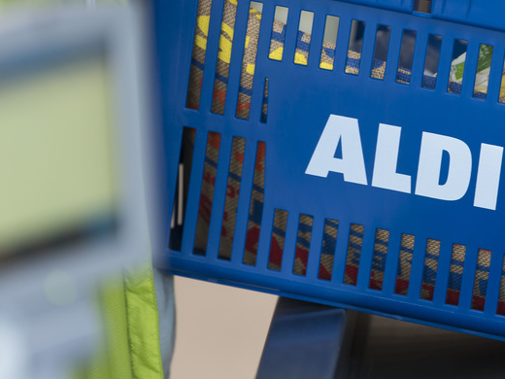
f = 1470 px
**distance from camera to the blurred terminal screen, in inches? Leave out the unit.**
22.1

